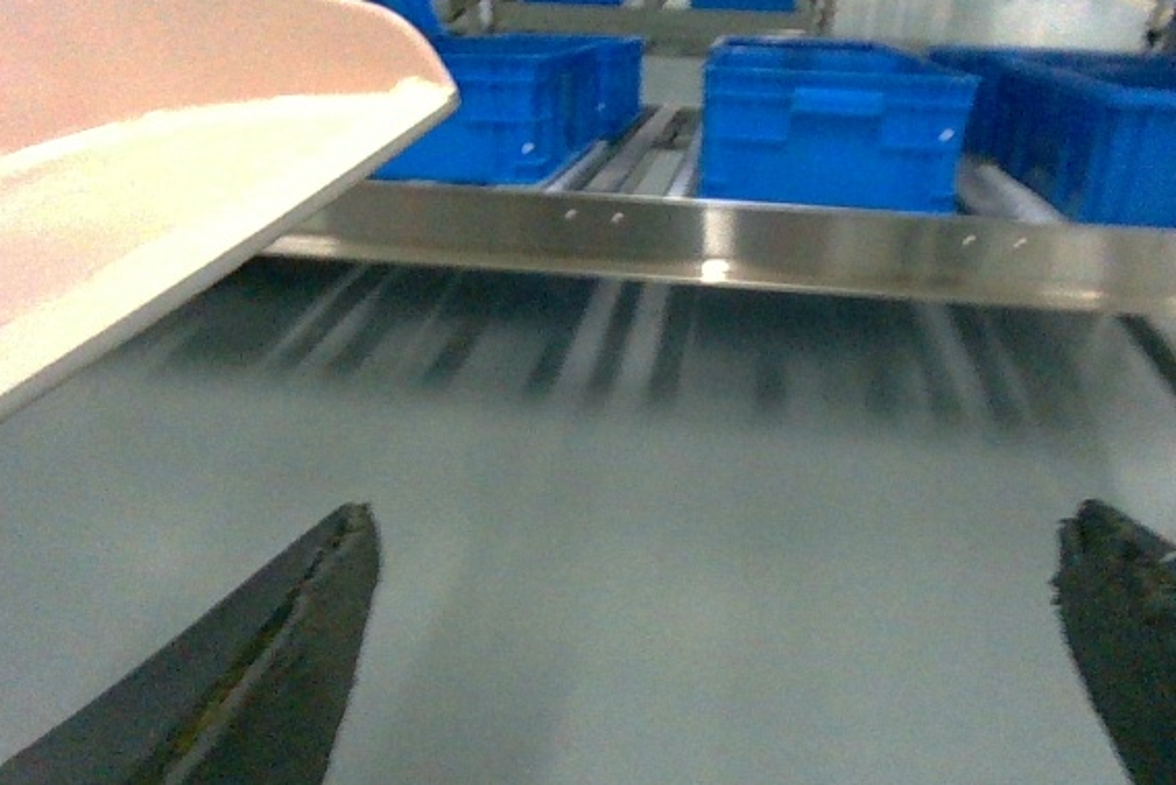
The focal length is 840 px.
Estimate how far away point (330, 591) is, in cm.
8.5
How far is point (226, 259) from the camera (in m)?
0.223
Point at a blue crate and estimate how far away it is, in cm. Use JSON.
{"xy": [812, 121], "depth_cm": 99.3}
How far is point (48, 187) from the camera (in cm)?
27.3
